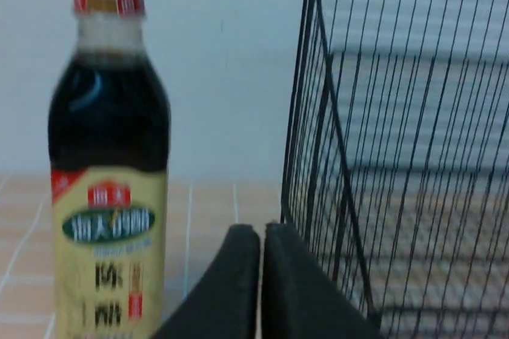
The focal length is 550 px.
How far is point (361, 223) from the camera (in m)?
0.556
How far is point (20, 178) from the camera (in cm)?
56.9
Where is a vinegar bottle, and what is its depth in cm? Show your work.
Location: (110, 109)
Opposite edges: (49, 149), (168, 149)
Apparent size = 168 - 49 = 119 px
Physical size: about 6.0 cm
Depth = focal length * physical size / apparent size = 550 * 6.0 / 119 = 27.7 cm
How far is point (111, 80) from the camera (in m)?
0.265
